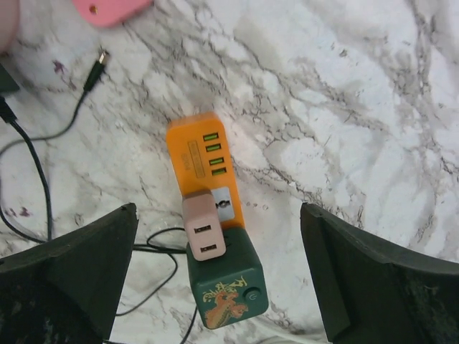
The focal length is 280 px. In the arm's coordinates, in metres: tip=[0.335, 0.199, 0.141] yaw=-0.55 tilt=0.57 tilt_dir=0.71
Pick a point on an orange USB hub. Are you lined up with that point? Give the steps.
Orange USB hub: pixel (204, 168)
Going straight down, the gripper lands at: (203, 161)
Offset right in the image ≈ 0.001 m
Offset up in the image ≈ -0.007 m
Image right, in the arm's axes = (cos(yaw), sin(yaw)) = (cos(-0.55), sin(-0.55)) = (0.853, -0.523)
Image up, in the arm's axes = (-sin(yaw), cos(yaw)) = (0.523, 0.853)
Move = offset right × image right + offset up × image up = 0.001 × (0.853, -0.523) + (-0.007) × (0.523, 0.853) = (-0.003, -0.006) m
Goal = tip + move = (0.335, 0.199) + (-0.003, -0.006) = (0.332, 0.193) m
Length of the move = √((-0.003)² + (-0.006)²) = 0.007 m
Lined up (within 0.02 m)? 0.007 < 0.02, so yes
